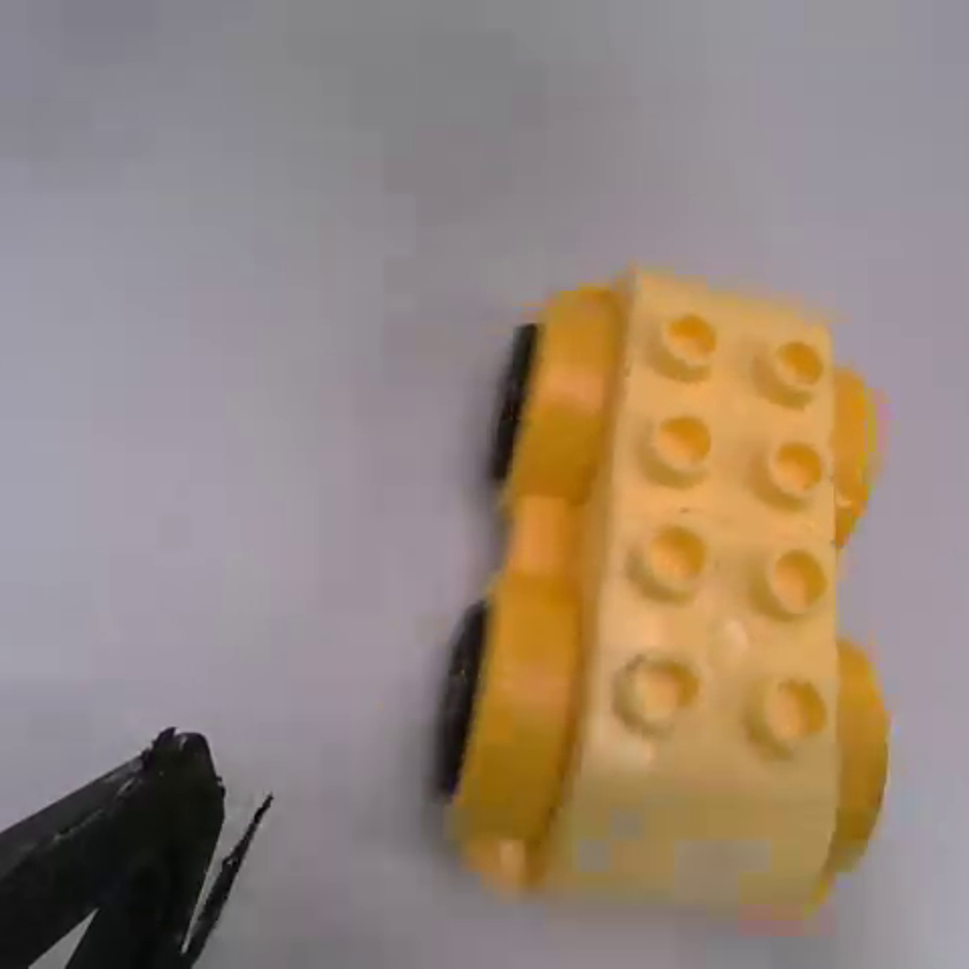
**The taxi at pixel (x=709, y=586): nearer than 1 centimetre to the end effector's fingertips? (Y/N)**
N.

